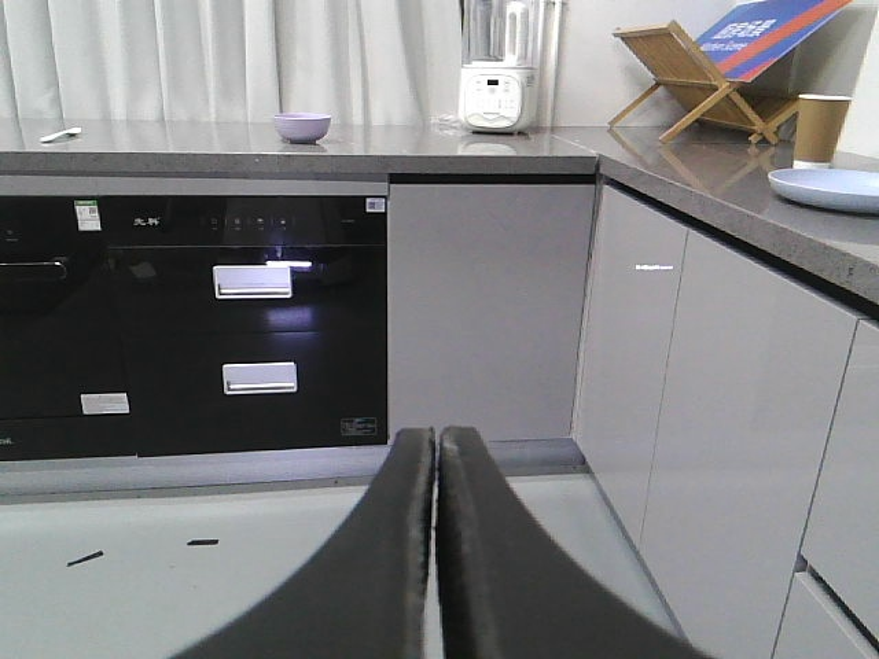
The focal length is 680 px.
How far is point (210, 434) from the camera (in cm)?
162.1
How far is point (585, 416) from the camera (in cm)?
160.9
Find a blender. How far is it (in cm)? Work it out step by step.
Location: (501, 28)
Edge pixels: (463, 63), (536, 67)
Size in the image = √((536 − 463)² + (67 − 63)²) = 73 px
Actual size ≈ 18.7 cm
Distance = focal length × actual size / size in the image = 680 × 18.7 / 73 = 174.2 cm
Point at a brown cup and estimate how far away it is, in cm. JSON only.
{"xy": [819, 113], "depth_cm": 124.6}
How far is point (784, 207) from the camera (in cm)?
96.6
